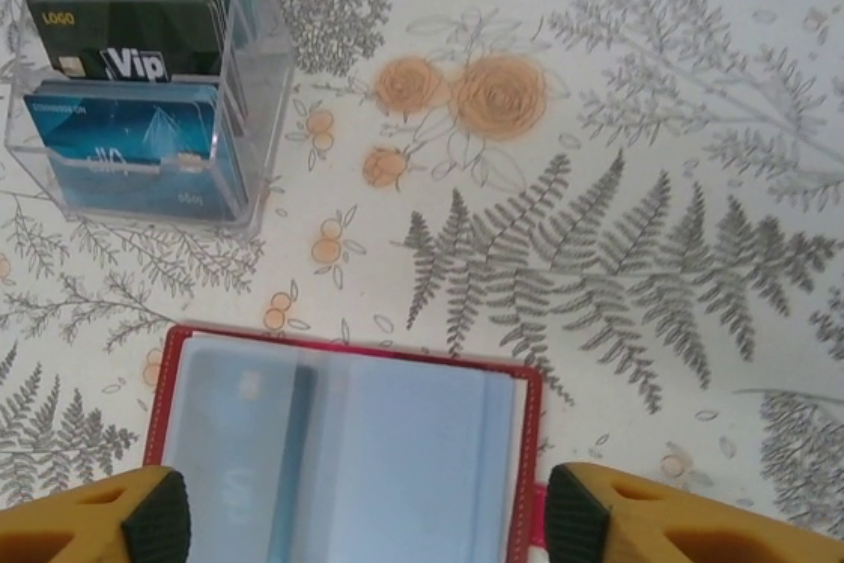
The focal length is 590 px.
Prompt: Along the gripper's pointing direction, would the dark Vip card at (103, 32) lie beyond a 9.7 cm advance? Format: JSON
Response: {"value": true}

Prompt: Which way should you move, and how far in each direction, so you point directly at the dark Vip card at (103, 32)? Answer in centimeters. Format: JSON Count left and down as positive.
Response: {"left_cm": 10.8, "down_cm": -5.6}

